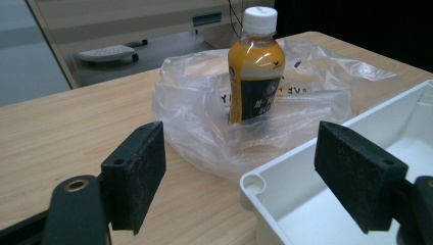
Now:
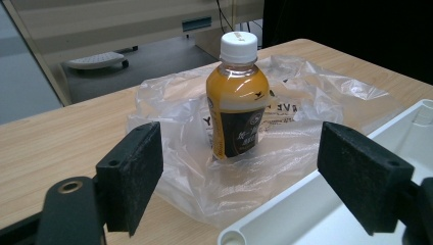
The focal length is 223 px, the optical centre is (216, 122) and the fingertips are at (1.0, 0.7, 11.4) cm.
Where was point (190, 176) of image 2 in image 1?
[213, 134]
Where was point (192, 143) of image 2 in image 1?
[212, 112]
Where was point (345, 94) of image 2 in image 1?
[354, 76]
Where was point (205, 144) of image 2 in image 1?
[223, 116]
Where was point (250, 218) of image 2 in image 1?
[269, 165]
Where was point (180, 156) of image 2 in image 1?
[202, 121]
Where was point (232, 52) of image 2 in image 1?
[255, 23]
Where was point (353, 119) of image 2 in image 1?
[361, 100]
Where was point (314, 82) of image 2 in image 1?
[324, 66]
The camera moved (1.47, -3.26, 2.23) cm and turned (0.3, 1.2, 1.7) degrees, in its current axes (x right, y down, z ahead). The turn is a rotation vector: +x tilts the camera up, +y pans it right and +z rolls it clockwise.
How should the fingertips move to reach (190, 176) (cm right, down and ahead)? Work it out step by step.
Match in image 1: (213, 134)
Lens distortion: small
With the camera's turn undone = (213, 134) rotated by (-0.3, -1.2, -1.7) degrees = (209, 135)
Parallax in y = 135 - 176 = -41 px
Pixels from centre = 135 - 122 = 13 px
Depth = (focal length * move down - pixels from centre * move ahead) / parallax = (223 * (-3.26) - 13 * 2.23) / (-41) = (-726.98 - 28.99) / (-41) = -755.97 / (-41) = 18.4 cm
Right of the camera = (x - centre x) * depth / focal length = (190 - 216) * 18.4 / 223 = -2.1 cm
Down from the camera = (y - centre y) * depth / focal length = (176 - 122) * 18.4 / 223 = 4.5 cm
From the fingertips = (right, down, depth) - fingertips = (-2.1, 4.5, 18.4) - (1.0, 0.7, 11.4) = (-3.1, 3.8, 7.0) cm
Would closing now pinch that exact spot? no
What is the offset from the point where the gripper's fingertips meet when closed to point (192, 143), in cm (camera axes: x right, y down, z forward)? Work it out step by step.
Match in image 1: (212, 112)
Lens distortion: small
With the camera's turn undone = (212, 112) rotated by (-0.3, -1.2, -1.7) degrees = (207, 113)
Parallax in y = 113 - 143 = -30 px
Pixels from centre = 113 - 122 = -9 px
Depth = (focal length * move down - pixels from centre * move ahead) / parallax = (223 * (-3.26) - (-9) * 2.23) / (-30) = (-726.98 - (-20.07)) / (-30) = -706.91 / (-30) = 23.6 cm
Right of the camera = (x - centre x) * depth / focal length = (192 - 216) * 23.6 / 223 = -2.5 cm
Down from the camera = (y - centre y) * depth / focal length = (143 - 122) * 23.6 / 223 = 2.2 cm
From the fingertips = (right, down, depth) - fingertips = (-2.5, 2.2, 23.6) - (1.0, 0.7, 11.4) = (-3.5, 1.5, 12.2) cm
Would closing now pinch that exact spot? no
